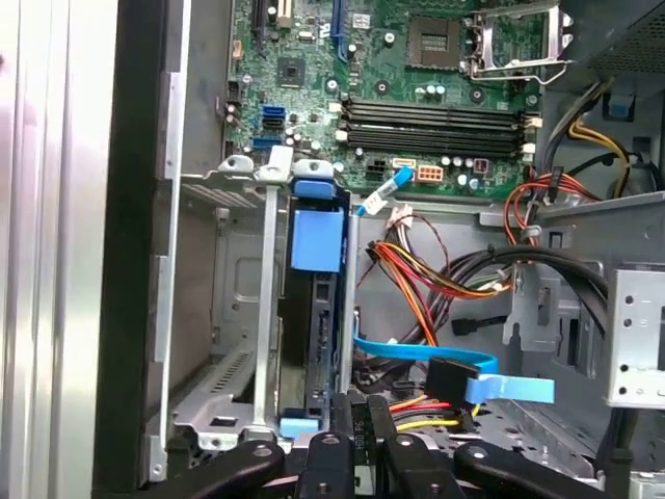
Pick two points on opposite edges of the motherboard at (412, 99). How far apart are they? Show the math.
Real size ≈ 24.3 cm
Opposite edges: (227, 99), (539, 99)
Size in pixels = 539 - 227 = 312 px
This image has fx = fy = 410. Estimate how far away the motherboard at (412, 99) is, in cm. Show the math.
Depth = focal length * real size / size in pixels = 410 * 24.3 / 312 = 31.9 cm
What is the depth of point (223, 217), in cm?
33.3
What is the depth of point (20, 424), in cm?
33.9
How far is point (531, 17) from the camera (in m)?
0.32
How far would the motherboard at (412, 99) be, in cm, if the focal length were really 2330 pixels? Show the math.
Depth = focal length * real size / size in pixels = 2330 * 24.3 / 312 = 181.5 cm
